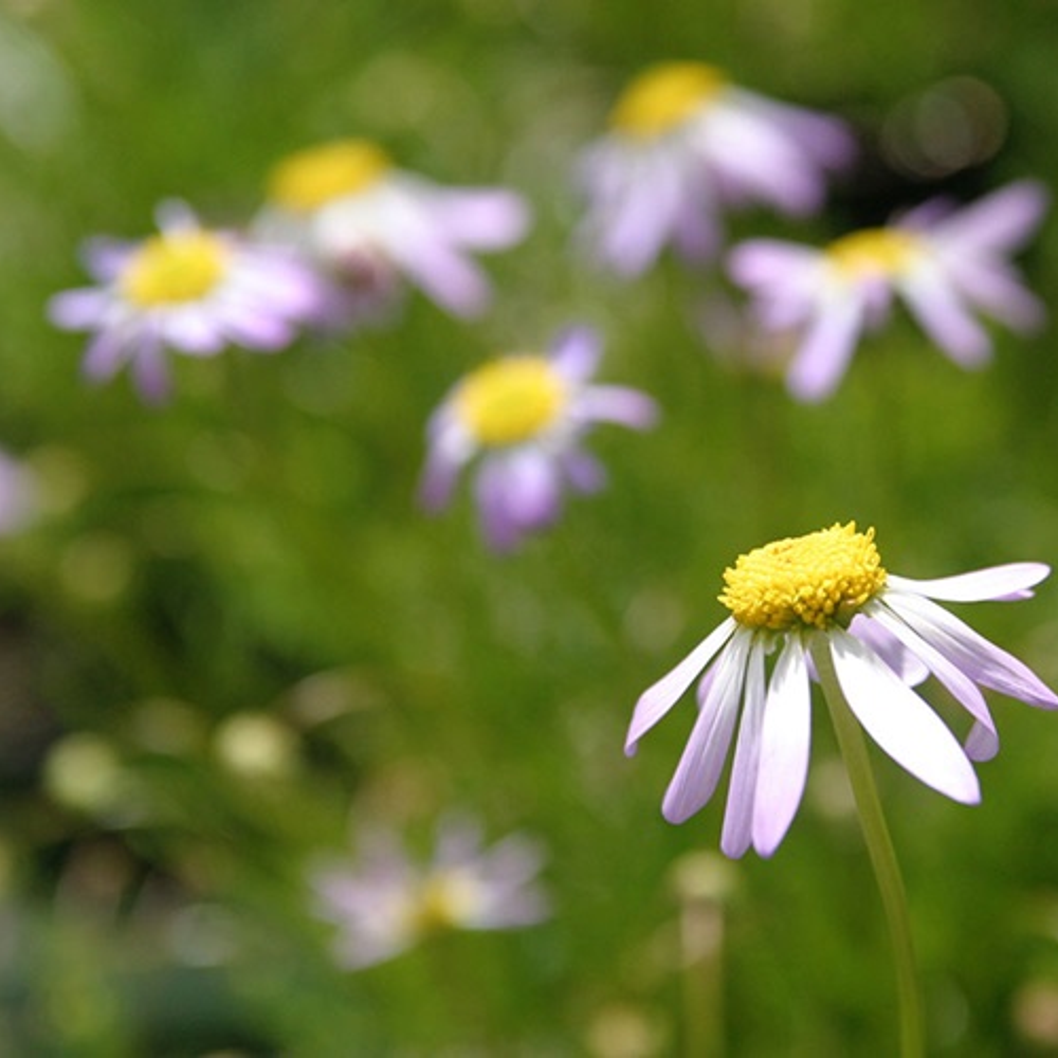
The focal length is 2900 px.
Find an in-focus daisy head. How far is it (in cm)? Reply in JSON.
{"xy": [864, 671], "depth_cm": 17.7}
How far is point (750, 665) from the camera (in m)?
0.178
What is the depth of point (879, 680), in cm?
17.6
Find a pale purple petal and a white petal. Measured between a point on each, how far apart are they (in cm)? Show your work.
Pale purple petal: at (783, 748), depth ≈ 17.1 cm
White petal: at (745, 756), depth ≈ 17.3 cm
Difference in the image plane ≈ 0.2 cm
Depth difference = 17.3 - 17.1 = 0.2 cm
Distance = √(difference in the image plane² + depth difference²) = √(0.2² + 0.2²) = 0.3 cm
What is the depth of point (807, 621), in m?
0.176
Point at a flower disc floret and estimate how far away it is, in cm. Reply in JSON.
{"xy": [805, 580], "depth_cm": 17.7}
